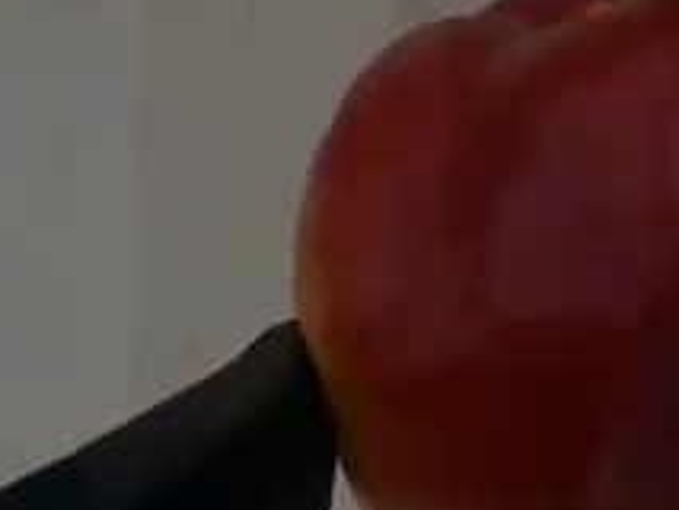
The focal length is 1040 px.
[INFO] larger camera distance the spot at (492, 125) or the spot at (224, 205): spot at (224, 205)
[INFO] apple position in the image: (664, 282)
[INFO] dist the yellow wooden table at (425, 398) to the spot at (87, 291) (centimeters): no yellow wooden table in this image
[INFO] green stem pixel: green stem not found
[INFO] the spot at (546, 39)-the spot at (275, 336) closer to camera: spot at (546, 39)
